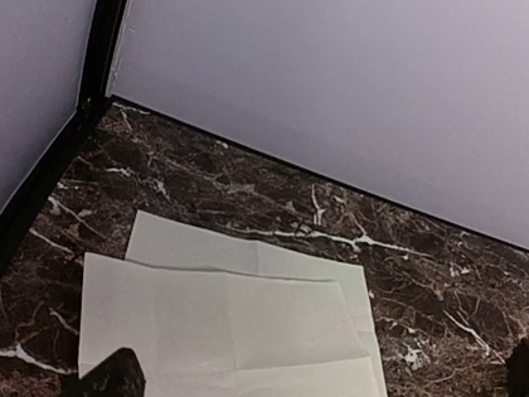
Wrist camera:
Does reaching the sheet at (258,361) mean moving the hand left or right?
Left.

What's the forward offset of the sheet at (258,361) from the fingertips along the tool axis?
Approximately 0.170 m.

